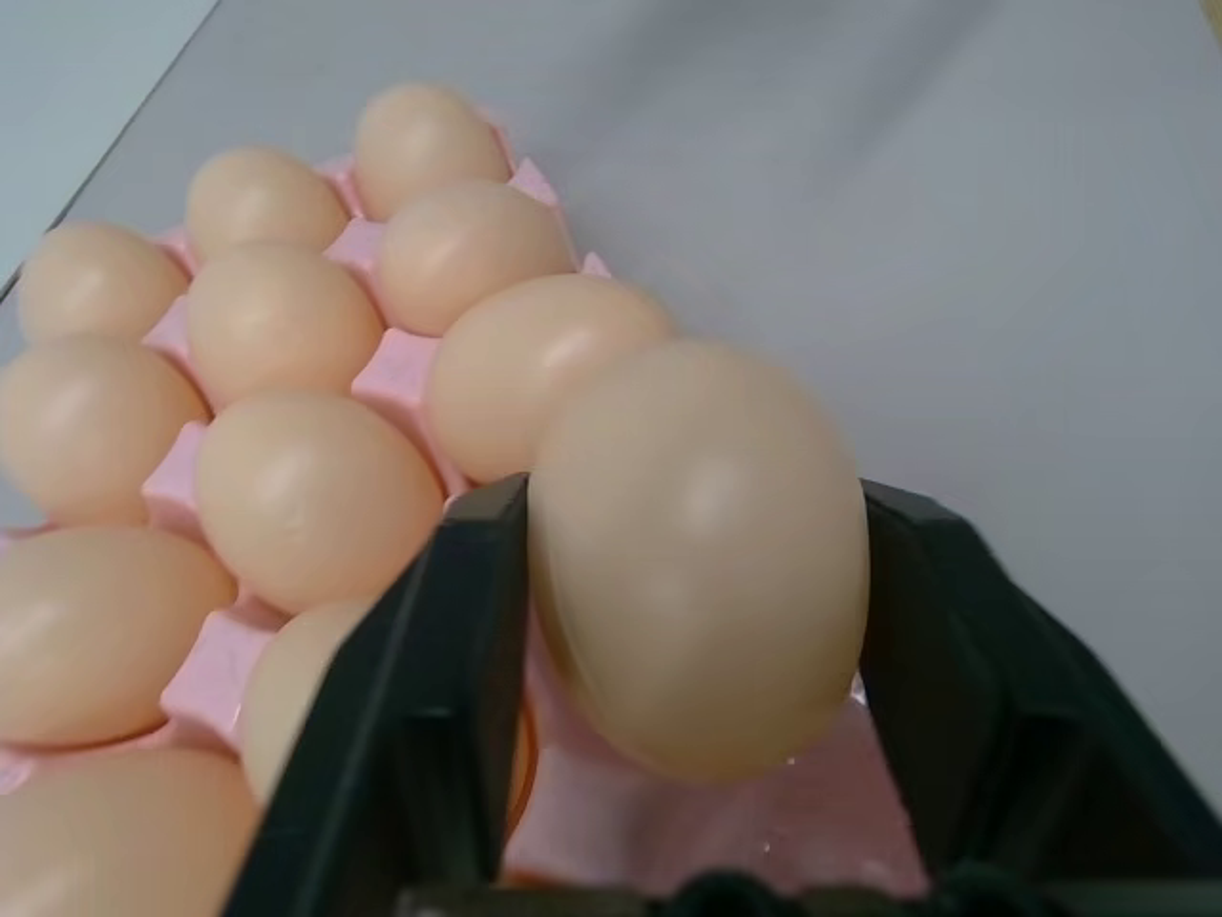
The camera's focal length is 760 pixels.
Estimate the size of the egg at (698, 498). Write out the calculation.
Real size ≈ 5.1 cm
Edges: (698, 342), (698, 780)
Size in the image = 780 - 342 = 438 px
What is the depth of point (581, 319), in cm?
12.5
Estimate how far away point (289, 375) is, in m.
0.15
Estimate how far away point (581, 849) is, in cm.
9.6
